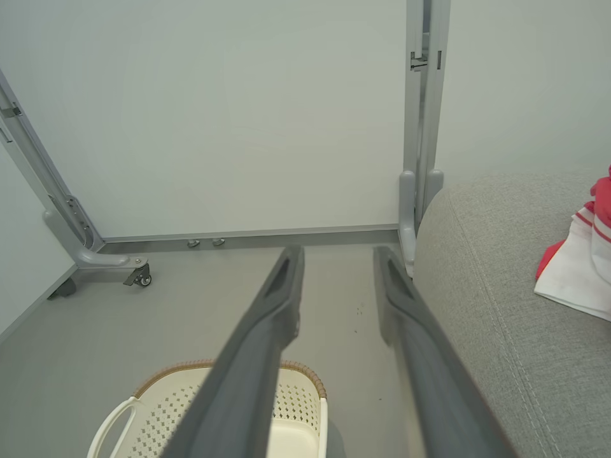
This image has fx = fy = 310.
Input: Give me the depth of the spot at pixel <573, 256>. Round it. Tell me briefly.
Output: Along the camera's viewing axis, the spot at pixel <573, 256> is 28 centimeters out.
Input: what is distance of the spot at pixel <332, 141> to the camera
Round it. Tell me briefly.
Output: The spot at pixel <332, 141> appears at a camera distance of 76 centimeters.
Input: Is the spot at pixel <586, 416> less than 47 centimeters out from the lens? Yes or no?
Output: Yes.
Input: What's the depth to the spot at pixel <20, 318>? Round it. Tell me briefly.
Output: The estimated depth of the spot at pixel <20, 318> from the camera is 77 centimeters.
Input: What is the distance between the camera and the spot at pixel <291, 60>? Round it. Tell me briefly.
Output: The distance between the lens and the spot at pixel <291, 60> is 67 centimeters.
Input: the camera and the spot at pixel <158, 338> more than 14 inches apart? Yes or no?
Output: Yes.
